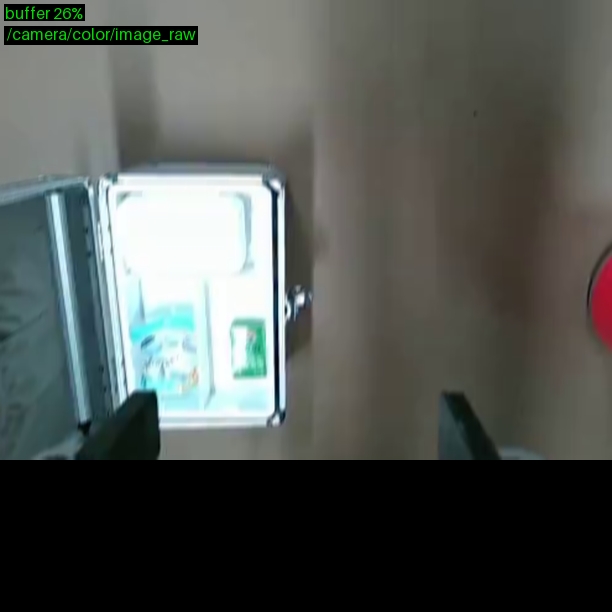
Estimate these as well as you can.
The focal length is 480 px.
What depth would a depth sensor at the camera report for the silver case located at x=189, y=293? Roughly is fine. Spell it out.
nineteen inches
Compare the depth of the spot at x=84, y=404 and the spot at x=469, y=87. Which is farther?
the spot at x=469, y=87
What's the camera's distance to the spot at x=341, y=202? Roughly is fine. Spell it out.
twenty-two inches
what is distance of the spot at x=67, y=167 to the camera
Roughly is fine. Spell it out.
twenty-one inches
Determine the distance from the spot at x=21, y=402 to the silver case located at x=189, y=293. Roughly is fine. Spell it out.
six inches
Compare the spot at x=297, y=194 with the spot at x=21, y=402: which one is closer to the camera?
the spot at x=21, y=402
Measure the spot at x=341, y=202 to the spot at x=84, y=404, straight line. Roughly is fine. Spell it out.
thirteen inches
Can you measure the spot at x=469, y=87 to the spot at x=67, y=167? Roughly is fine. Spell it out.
eighteen inches
